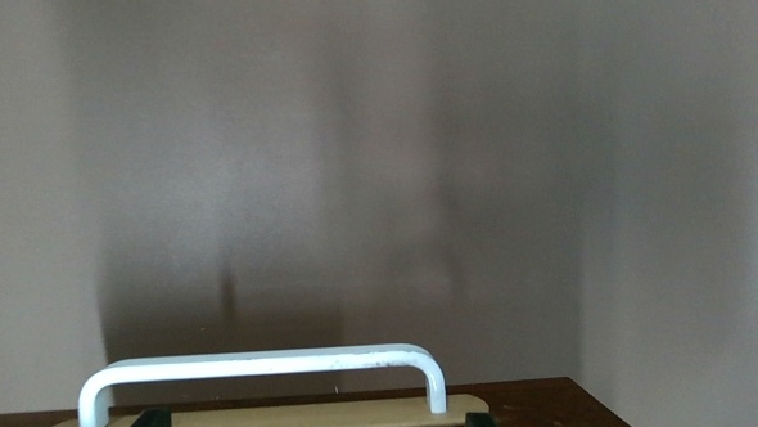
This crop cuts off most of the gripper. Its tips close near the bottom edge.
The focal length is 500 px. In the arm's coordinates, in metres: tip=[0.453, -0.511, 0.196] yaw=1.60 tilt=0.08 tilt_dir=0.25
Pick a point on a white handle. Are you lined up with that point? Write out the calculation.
White handle: at (377, 355)
Spot straight below the gripper: (326, 345)
Error right in the picture ≈ 0.023 m
Error up in the picture ≈ -0.004 m
Picture right, in the arm's axes = (cos(yaw), sin(yaw)) = (cos(1.60), sin(1.60)) = (-0.029, 1.000)
Picture up, in the arm's axes = (-sin(yaw), cos(yaw)) = (-1.000, -0.029)
Move = error right × picture right + error up × picture up = 0.023 × (-0.029, 1.000) + (-0.004) × (-1.000, -0.029) = (0.003, 0.023) m
Target = tip + move = (0.453, -0.511) + (0.003, 0.023) = (0.456, -0.488) m
Length of the move = √(0.003² + 0.023²) = 0.023 m
Lined up (within 0.02 m)? 0.023 ≥ 0.02, so no
